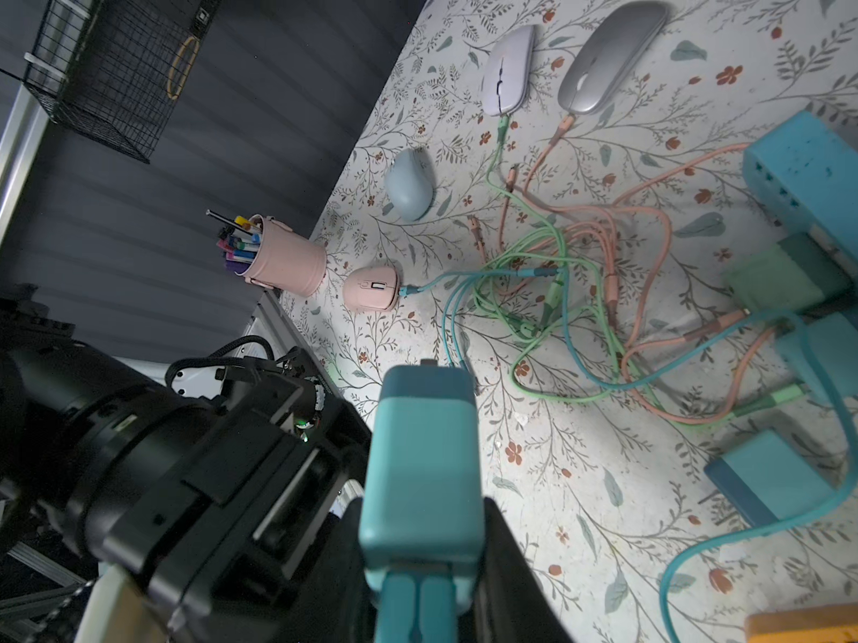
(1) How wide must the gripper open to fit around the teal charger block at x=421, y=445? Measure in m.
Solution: Something like 0.027 meters.
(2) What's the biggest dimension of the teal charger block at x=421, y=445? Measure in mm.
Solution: 52 millimeters or so.
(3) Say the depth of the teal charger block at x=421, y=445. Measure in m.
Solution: Estimated at 0.090 meters.
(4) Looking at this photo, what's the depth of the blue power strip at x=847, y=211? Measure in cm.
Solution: Looks like 19.7 centimeters.
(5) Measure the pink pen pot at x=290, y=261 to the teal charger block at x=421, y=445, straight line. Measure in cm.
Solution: About 53.9 centimeters.
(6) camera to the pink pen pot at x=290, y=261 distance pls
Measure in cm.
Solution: Its depth is about 57.2 centimeters.
